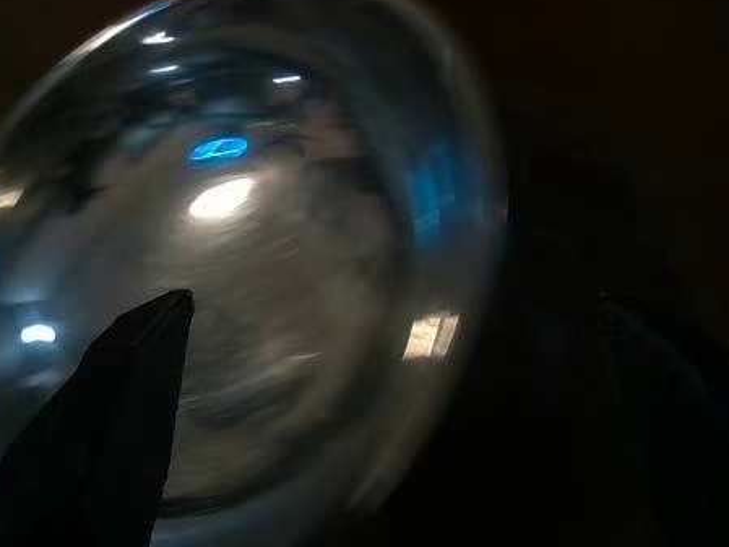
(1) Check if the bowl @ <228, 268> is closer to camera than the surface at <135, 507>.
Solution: no
